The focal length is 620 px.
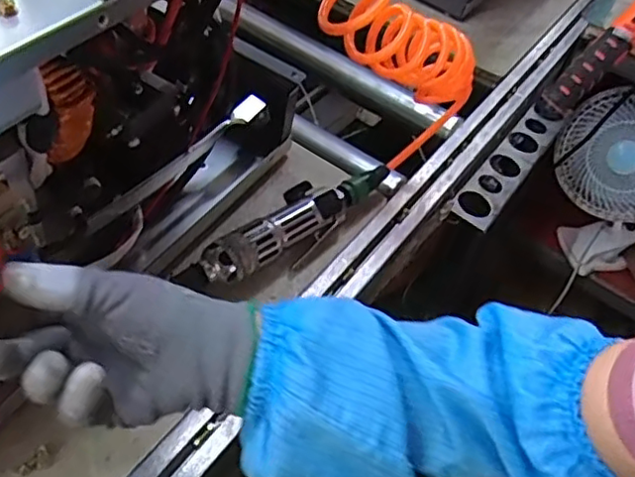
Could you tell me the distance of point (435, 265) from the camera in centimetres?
130.2

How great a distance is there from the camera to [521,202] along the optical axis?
113.3cm

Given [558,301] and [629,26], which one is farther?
[558,301]

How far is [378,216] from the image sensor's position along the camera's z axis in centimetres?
63.2

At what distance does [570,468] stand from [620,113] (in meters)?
0.782

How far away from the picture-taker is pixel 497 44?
34.33 inches

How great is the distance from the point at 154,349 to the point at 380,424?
0.127 m

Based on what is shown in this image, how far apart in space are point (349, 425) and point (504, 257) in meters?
0.964

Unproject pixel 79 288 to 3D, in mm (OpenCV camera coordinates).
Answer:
(-123, 26, 316)

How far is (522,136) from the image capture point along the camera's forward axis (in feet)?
2.669

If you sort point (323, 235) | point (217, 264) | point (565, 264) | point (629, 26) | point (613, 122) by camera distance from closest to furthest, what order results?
point (217, 264) < point (323, 235) < point (629, 26) < point (613, 122) < point (565, 264)

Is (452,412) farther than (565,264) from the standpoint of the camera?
No

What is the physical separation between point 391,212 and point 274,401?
1.109ft

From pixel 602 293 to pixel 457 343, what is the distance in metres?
0.896

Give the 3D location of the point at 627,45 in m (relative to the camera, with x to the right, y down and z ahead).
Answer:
(0.385, -0.240, 0.777)

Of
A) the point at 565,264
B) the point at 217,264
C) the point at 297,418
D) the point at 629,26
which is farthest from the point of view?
the point at 565,264

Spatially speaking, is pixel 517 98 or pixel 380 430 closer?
pixel 380 430

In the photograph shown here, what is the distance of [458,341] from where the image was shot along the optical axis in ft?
1.202

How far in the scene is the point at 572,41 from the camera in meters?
0.892

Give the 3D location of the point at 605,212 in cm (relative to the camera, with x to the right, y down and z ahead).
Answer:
(47.2, -4.3, 103.0)

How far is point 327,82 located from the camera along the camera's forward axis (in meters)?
0.819

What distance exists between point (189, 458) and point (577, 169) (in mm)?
811

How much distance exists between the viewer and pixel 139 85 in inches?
19.17
